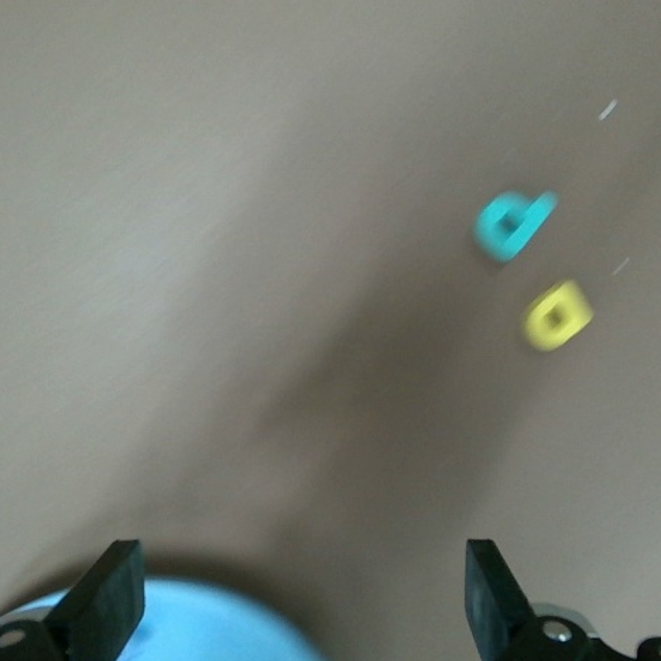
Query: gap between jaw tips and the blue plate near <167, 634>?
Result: Roughly 13.4 cm.
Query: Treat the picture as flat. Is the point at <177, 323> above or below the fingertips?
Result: Above.
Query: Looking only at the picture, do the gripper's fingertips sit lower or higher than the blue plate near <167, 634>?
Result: Higher.
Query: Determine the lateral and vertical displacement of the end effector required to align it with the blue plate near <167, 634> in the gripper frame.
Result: 7.0 cm left and 8.0 cm down.
